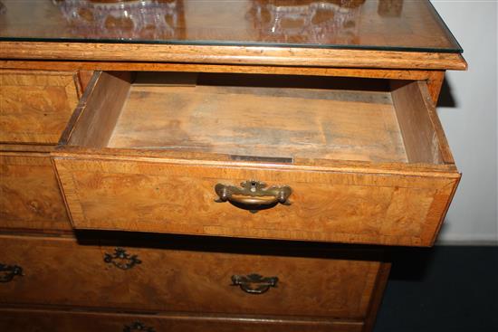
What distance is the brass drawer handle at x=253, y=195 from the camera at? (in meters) The camera is 0.838 m from the brass drawer handle at x=253, y=195.
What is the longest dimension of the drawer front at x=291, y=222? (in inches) Around 18.0 in long.
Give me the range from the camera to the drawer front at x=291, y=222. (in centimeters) Maybe 88.1 cm.
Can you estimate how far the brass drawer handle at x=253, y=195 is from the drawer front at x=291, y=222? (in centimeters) The distance is about 7.2 cm.
